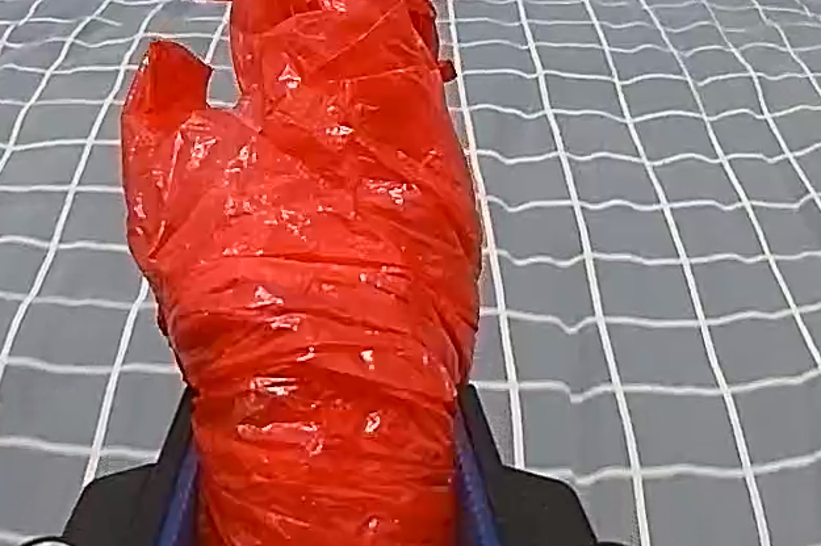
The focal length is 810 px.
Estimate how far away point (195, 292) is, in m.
0.11
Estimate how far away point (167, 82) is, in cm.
14.0
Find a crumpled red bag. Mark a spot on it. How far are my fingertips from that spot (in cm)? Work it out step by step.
Where the fingertips would meet: pixel (341, 439), depth ≈ 12.9 cm
Crumpled red bag: pixel (318, 306), depth ≈ 10.7 cm
Ahead = object depth − fingertip depth = 10.7 − 12.9 = -2.2 cm
Right of the fingertips ≈ -0.3 cm
Down from the fingertips ≈ -2.5 cm
Total distance = √(ahead² + right² + down²) = √((-2.2)² + (-0.3)² + (-2.5)²) = 3.3 cm
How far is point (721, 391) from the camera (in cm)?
29.4
